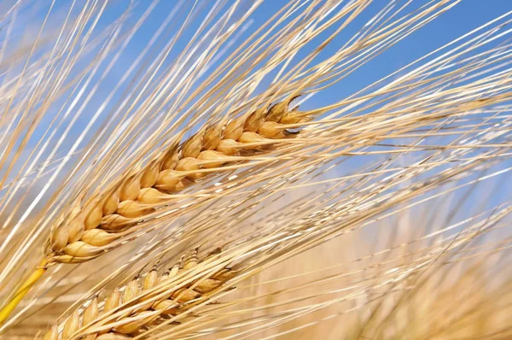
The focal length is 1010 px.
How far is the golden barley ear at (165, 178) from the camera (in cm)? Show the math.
Endpoints: (49, 255), (297, 106)
Real size ≈ 7.9 cm
Size in pixels = √((297 - 49)² + (255 - 106)²) = 289 px
Distance = focal length · real size / size in pixels = 1010 · 7.9 / 289 = 27.6 cm
